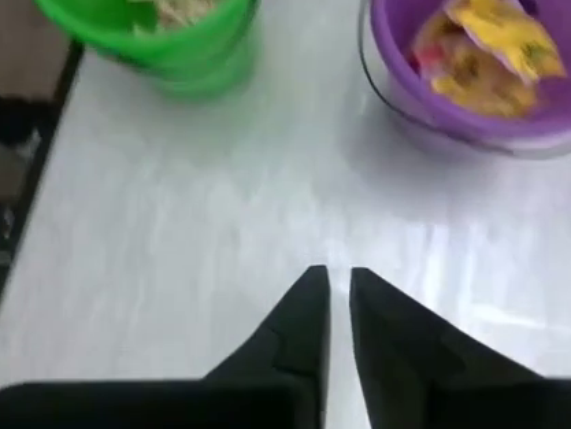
* **distance from camera to the point at (81,339):** 0.37 meters
* **spatial distance the point at (321,113) to the point at (81,339):** 0.28 meters
* **Euclidean the point at (67,332)–the point at (326,84):** 0.31 meters
* **the point at (326,84) distance to camera:** 0.41 meters
* **estimated depth of the point at (321,113):** 0.40 meters
* **the point at (147,368)–the point at (362,96) distance:** 0.29 meters
